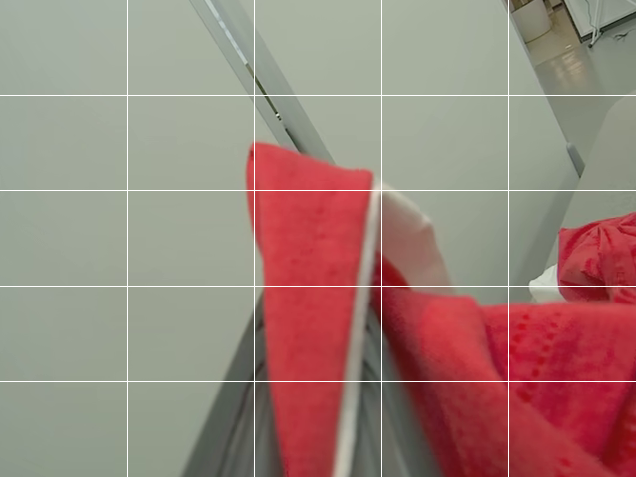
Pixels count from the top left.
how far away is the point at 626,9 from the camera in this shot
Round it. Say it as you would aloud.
three hundred twenty-nine centimetres
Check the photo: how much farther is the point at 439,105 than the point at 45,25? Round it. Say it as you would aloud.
fifty-three centimetres
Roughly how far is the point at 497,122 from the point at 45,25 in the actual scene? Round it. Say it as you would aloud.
one hundred two centimetres
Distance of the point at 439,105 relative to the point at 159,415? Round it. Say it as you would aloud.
eighty-four centimetres
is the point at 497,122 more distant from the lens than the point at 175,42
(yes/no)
yes
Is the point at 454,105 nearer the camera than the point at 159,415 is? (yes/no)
no
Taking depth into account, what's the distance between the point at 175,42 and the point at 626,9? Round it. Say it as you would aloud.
three hundred eighty-three centimetres
